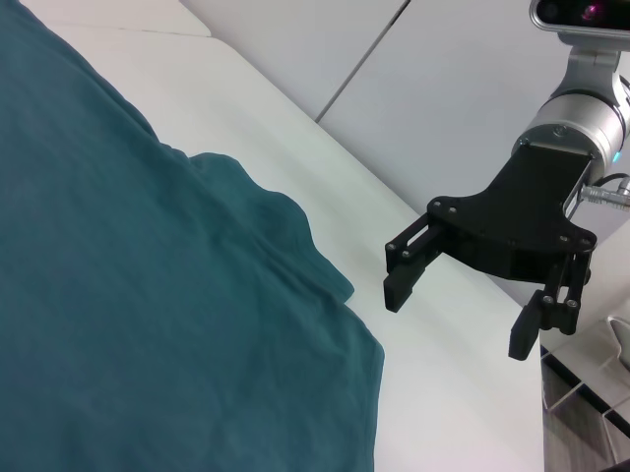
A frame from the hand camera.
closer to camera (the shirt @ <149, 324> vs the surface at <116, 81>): shirt @ <149, 324>
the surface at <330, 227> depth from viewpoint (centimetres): 60.1
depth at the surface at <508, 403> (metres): 0.557
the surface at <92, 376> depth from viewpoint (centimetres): 29.4
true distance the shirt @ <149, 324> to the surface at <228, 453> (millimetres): 86
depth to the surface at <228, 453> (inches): 12.2
